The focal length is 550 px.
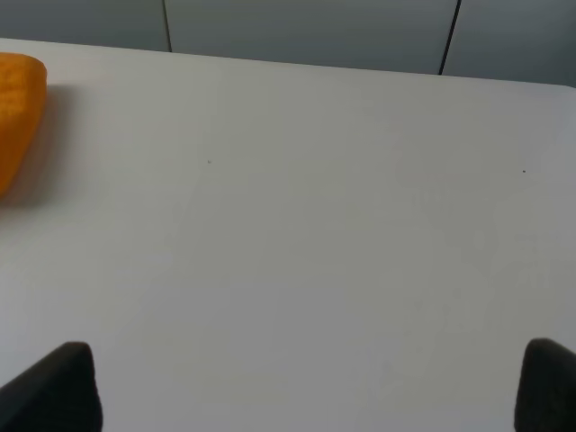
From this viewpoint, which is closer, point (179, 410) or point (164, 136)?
point (179, 410)

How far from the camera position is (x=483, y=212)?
0.493 meters

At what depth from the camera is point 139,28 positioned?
763 millimetres

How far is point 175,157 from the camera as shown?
518 mm

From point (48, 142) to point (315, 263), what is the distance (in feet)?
0.929

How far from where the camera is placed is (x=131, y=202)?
1.570ft

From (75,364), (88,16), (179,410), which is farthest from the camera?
(88,16)

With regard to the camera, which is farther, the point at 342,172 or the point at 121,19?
the point at 121,19

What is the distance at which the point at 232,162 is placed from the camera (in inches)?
20.41

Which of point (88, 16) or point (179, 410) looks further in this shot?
point (88, 16)

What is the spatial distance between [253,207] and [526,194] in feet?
0.831

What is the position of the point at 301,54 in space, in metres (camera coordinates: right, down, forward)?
(0.017, -0.227, 0.766)

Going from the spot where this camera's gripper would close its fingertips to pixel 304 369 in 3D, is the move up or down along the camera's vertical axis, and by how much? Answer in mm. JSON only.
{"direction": "down", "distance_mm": 75}

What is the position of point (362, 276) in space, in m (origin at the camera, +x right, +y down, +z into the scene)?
(0.058, 0.048, 0.438)

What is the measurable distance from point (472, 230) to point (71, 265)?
0.334 meters

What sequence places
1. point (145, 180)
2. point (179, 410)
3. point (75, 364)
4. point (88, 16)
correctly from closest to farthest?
1. point (75, 364)
2. point (179, 410)
3. point (145, 180)
4. point (88, 16)

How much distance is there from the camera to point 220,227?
0.466m

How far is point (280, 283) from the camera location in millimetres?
430

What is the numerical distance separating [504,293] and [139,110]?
386 mm

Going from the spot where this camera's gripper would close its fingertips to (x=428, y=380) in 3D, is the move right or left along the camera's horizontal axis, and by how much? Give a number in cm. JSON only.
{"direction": "right", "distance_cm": 9.2}

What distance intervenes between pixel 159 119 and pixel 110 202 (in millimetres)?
119

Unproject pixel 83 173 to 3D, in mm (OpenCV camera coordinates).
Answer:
(-187, -40, 499)

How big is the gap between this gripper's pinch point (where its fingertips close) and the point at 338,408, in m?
0.261

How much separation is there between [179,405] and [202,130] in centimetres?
28.3

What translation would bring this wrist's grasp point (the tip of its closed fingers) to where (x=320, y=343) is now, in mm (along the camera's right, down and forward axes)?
(20, 61, 275)

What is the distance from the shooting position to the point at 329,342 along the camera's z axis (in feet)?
1.298

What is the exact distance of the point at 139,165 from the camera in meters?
0.509
